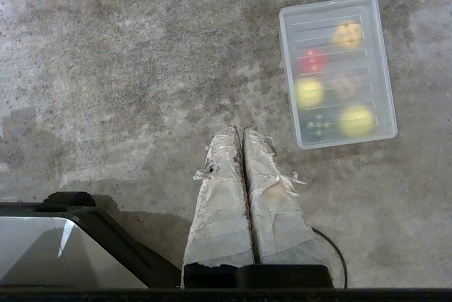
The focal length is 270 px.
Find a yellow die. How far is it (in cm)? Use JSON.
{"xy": [346, 35], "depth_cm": 52.7}
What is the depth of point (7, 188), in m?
0.633
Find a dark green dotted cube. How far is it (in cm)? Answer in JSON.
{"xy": [318, 124], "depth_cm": 53.1}
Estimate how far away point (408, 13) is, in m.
0.574
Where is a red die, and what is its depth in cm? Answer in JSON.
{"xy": [312, 61], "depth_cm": 53.2}
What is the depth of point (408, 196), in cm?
57.5
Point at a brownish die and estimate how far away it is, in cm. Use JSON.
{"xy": [345, 86], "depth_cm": 52.9}
